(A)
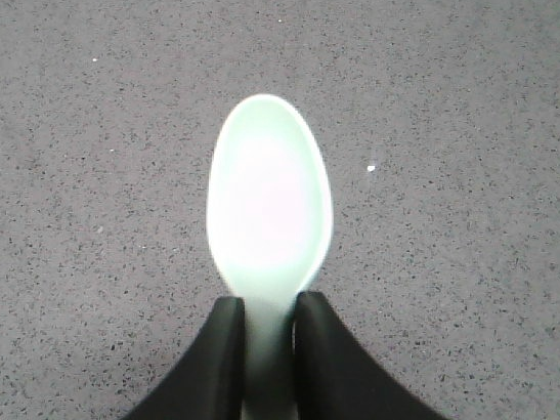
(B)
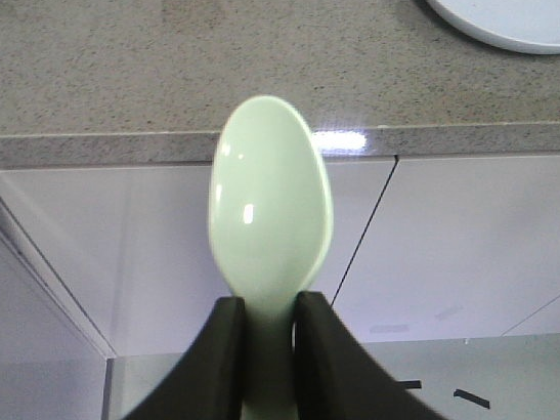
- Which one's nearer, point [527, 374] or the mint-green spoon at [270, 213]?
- the mint-green spoon at [270, 213]
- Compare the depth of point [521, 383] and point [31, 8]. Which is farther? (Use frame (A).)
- point [31, 8]
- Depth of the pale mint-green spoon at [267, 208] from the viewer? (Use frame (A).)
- 5.0in
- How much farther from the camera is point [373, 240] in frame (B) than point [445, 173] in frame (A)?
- 9.5in
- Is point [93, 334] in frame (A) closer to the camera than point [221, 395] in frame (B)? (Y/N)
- N
